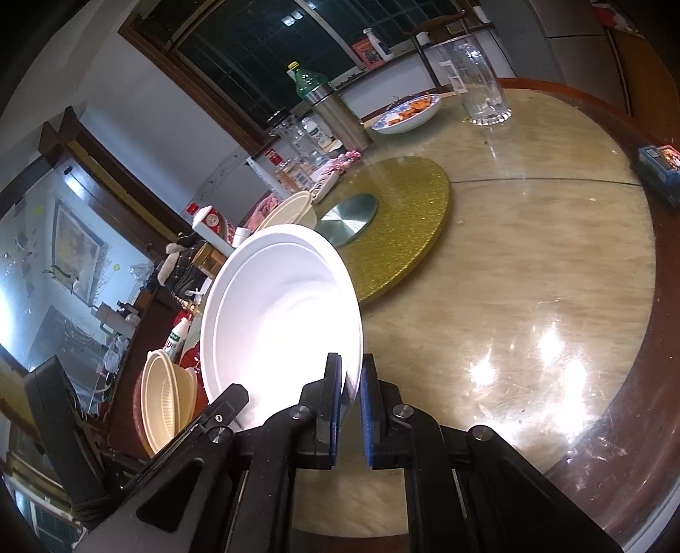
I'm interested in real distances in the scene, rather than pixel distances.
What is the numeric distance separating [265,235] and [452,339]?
0.568 ft

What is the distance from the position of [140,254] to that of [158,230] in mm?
225

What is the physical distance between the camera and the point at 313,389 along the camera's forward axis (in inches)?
3.90

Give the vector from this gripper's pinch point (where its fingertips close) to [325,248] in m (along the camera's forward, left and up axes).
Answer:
(0.007, 0.012, 0.060)

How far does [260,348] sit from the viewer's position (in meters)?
0.203

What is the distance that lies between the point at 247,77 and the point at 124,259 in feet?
4.898

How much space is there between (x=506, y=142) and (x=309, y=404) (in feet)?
1.438

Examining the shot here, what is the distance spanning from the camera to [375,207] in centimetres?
36.0

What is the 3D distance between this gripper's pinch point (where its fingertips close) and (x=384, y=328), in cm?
14.1

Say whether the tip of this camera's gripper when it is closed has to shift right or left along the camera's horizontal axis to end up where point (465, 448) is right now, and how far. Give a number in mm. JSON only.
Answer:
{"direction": "right", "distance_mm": 37}

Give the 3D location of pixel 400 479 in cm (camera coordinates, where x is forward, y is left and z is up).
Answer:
(16.5, -4.3, -14.8)

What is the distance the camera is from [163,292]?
4.350 feet

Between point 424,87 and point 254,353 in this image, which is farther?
point 424,87

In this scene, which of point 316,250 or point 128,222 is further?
point 128,222

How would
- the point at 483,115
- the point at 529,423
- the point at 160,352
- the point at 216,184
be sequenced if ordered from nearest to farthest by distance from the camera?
the point at 529,423
the point at 160,352
the point at 483,115
the point at 216,184

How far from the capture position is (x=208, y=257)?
0.604m

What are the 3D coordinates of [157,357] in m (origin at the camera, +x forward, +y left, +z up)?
(0.279, 0.258, -0.089)

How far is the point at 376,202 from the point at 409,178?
0.064 m

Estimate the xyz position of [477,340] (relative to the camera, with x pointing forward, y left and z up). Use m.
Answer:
(0.197, -0.110, -0.040)

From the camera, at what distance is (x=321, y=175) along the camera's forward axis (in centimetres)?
60.9

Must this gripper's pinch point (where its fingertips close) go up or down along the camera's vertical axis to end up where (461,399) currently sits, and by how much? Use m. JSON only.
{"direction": "down", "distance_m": 0.047}

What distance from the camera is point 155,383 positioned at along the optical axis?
0.295 metres

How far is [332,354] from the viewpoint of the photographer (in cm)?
12.3

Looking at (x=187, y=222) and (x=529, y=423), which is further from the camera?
(x=187, y=222)

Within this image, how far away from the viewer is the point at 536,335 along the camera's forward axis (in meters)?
0.164

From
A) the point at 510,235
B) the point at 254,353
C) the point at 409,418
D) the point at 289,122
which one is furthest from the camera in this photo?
the point at 289,122

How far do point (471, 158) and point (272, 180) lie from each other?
1.233 feet
